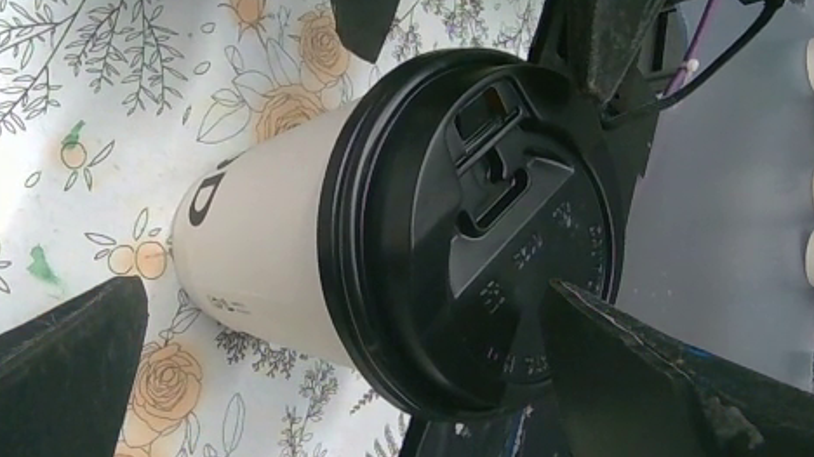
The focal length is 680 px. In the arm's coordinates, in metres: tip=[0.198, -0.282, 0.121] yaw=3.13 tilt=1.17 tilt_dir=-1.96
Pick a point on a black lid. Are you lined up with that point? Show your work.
Black lid: pixel (470, 181)
Spot straight below the gripper: (343, 295)
Offset right in the image: about 0.016 m
Offset up in the image: about 0.024 m
Image right, in the arm's axes = (cos(yaw), sin(yaw)) = (cos(3.13), sin(3.13)) = (-1.000, 0.012)
Image up, in the arm's axes = (-sin(yaw), cos(yaw)) = (-0.012, -1.000)
Move = offset right * image right + offset up * image up = 0.016 * (-1.000, 0.012) + 0.024 * (-0.012, -1.000) = (-0.016, -0.024) m
Target = tip + move = (0.198, -0.282) + (-0.016, -0.024) = (0.182, -0.306) m
Length of the move = sqrt((-0.016)^2 + (-0.024)^2) = 0.029 m
Lined up (within 0.02 m)? 0.029 >= 0.02, so no
